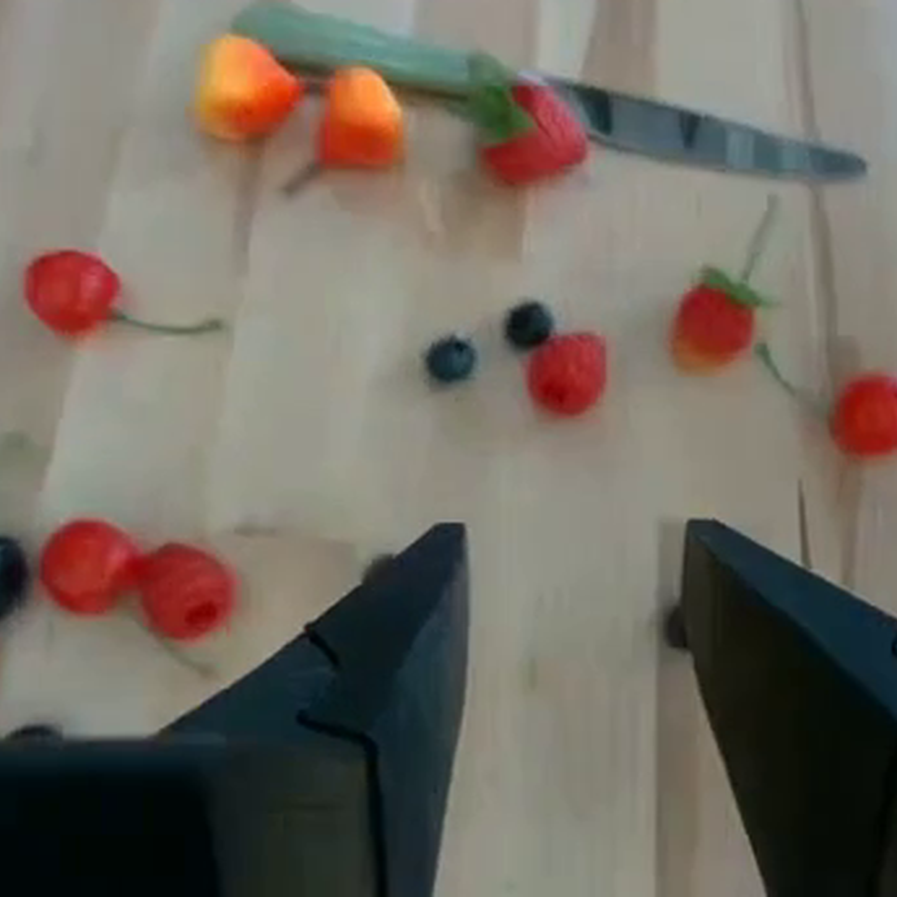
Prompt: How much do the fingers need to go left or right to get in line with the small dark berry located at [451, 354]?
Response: left 29 millimetres

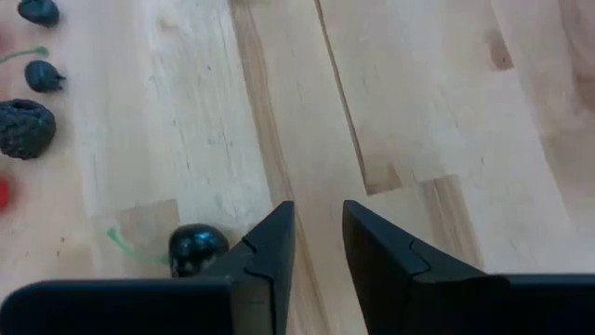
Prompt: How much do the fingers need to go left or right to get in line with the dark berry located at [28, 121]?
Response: left 127 millimetres

